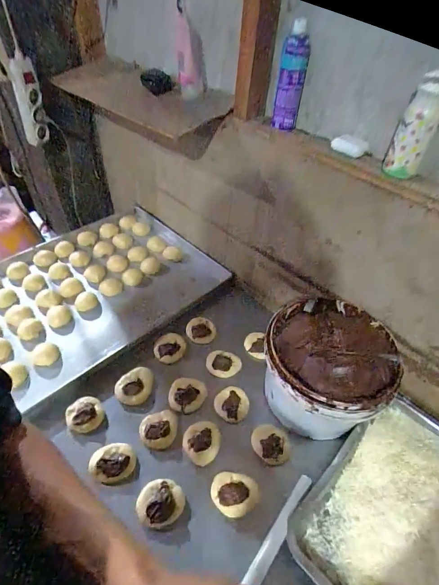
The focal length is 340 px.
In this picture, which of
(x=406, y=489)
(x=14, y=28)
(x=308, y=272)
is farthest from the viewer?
(x=14, y=28)

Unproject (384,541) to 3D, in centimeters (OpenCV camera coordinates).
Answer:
(24.5, 36.8, 49.7)

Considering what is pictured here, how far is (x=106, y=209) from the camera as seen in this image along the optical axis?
45.60 inches

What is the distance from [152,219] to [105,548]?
2.995 ft

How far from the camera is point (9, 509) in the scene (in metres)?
0.29

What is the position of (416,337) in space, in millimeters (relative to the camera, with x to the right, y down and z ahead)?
(346, 78, 589)

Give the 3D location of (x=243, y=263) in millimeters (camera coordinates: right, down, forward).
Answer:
(60, -73, 849)

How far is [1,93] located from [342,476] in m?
1.24

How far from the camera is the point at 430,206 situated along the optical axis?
0.48m

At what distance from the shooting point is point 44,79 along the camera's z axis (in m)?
0.86

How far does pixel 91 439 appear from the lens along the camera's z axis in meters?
0.61

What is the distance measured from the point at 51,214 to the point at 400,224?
1182 millimetres

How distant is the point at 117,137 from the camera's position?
0.94 m

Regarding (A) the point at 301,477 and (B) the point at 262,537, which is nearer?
(B) the point at 262,537

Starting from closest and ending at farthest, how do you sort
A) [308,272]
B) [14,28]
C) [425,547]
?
[425,547], [308,272], [14,28]

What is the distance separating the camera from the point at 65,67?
80.3 centimetres

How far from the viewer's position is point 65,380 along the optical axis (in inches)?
26.53

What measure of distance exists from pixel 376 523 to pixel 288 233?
52.6 cm

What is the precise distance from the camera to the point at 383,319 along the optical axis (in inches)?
24.16

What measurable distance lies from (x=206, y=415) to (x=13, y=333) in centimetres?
48.8

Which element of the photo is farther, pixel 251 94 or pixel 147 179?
pixel 147 179

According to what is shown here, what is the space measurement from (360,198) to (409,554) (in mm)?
536

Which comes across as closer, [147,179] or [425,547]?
[425,547]
